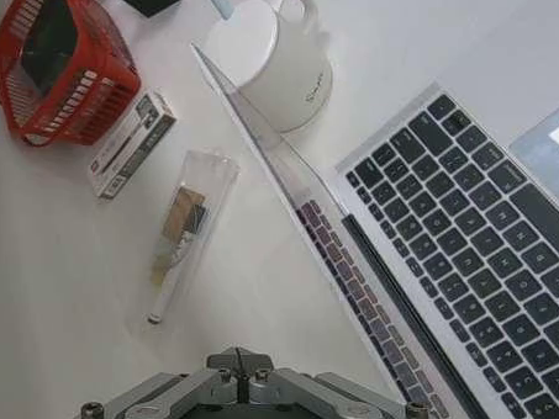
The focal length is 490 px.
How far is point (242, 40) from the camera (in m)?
0.420
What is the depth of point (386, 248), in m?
0.391
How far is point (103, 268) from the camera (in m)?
0.623
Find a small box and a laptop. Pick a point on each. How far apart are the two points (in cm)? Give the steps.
Small box: at (133, 144), depth ≈ 61.5 cm
Laptop: at (458, 319), depth ≈ 34.8 cm
Offset in the image plane ≈ 33.3 cm
Depth offset = 61.5 - 34.8 = 26.7 cm
Distance = √(offset in the image plane² + depth offset²) = √(33.3² + 26.7²) = 42.7 cm
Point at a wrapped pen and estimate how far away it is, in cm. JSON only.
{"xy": [184, 229], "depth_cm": 53.9}
